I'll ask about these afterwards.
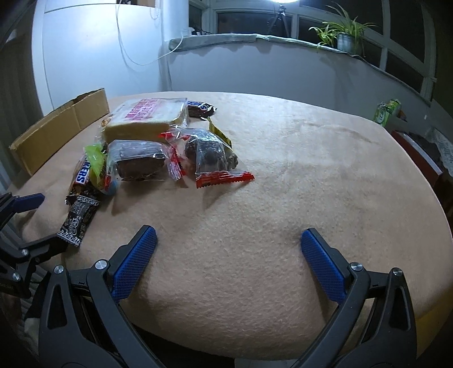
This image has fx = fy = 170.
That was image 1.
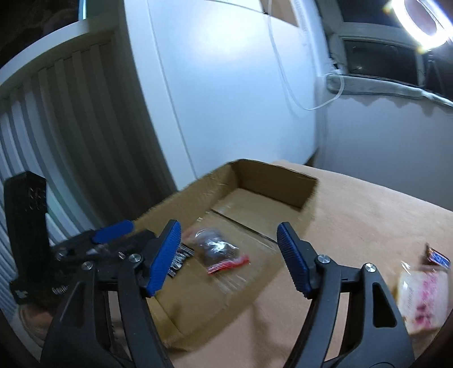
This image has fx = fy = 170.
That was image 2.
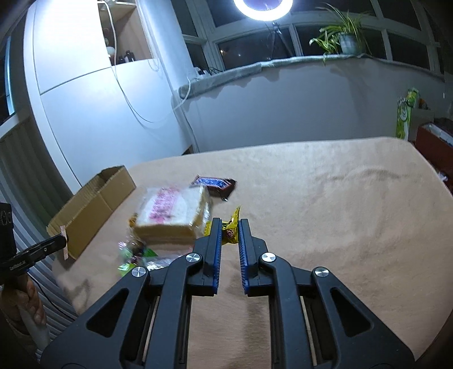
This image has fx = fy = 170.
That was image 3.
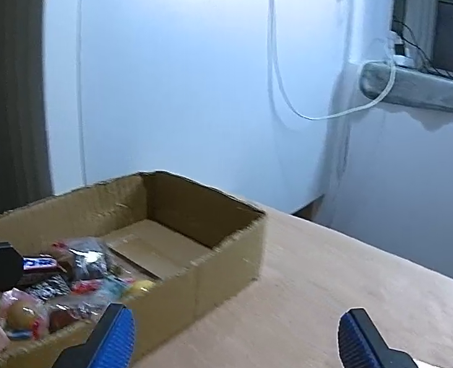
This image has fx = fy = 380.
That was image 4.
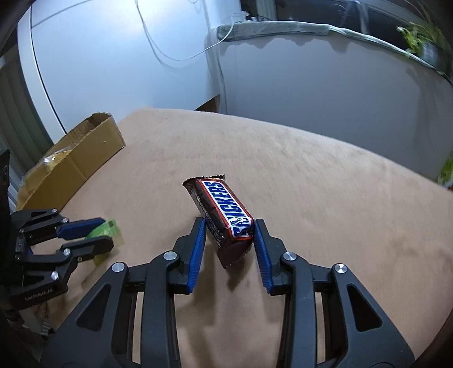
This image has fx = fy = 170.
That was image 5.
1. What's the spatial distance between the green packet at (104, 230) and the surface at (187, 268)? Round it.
12 cm
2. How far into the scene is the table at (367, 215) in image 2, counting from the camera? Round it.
20 cm
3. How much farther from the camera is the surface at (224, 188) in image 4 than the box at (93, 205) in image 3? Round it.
30 cm
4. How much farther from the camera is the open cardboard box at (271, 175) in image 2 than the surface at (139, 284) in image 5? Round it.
21 cm
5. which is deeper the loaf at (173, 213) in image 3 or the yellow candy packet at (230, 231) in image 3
The loaf
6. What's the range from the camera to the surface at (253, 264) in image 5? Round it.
12 cm
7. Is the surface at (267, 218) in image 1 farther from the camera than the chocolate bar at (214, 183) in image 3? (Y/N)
N
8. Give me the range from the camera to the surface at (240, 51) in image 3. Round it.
118 cm
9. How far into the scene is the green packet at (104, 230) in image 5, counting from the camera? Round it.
13 cm
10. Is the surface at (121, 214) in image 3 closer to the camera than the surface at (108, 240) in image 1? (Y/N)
N
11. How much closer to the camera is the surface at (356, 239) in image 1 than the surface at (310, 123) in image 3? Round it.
57 cm
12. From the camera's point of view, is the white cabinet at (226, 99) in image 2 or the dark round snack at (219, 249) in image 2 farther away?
The white cabinet
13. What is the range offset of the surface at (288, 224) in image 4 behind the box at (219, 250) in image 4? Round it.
17 cm
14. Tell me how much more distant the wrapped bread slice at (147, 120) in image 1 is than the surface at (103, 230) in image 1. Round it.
8 cm
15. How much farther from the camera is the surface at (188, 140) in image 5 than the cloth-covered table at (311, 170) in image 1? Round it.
8 cm
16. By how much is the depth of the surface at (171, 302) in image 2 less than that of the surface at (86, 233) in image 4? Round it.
22 cm
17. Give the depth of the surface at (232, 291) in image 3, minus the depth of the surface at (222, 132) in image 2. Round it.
-16 cm
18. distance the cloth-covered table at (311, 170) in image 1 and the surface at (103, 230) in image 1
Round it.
20 cm
